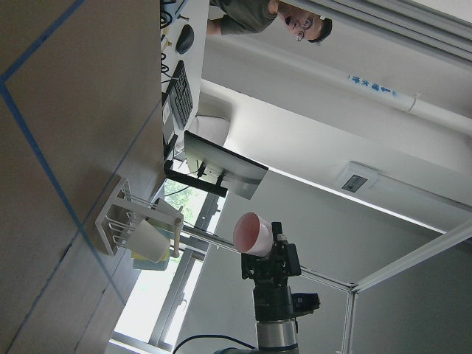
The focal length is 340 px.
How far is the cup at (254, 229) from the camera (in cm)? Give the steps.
Actual size ≈ 8.6 cm
Edge pixels: (249, 254), (257, 216)
Size in pixels = √((257 − 249)² + (254 − 216)²) = 39 px
Depth = focal length × actual size ÷ size in pixels = 340 × 8.6 ÷ 39 = 75.0 cm
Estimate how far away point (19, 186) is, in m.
0.422
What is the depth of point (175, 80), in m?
1.200
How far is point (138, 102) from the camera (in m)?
0.701
